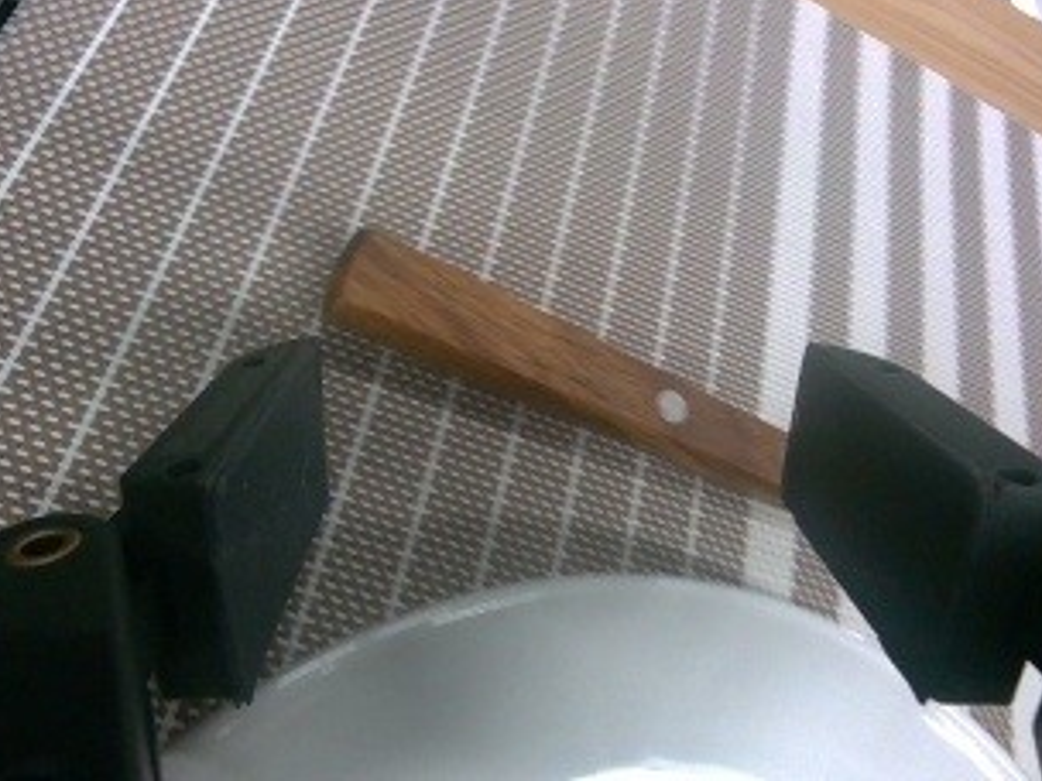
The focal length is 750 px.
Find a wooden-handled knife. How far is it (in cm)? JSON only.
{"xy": [406, 299], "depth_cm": 11.8}
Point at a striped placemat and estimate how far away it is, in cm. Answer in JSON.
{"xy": [625, 128], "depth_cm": 16.6}
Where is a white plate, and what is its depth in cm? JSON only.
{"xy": [608, 679], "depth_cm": 10.8}
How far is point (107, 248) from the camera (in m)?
0.119
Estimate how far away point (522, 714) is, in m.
0.103
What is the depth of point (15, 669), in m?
0.050
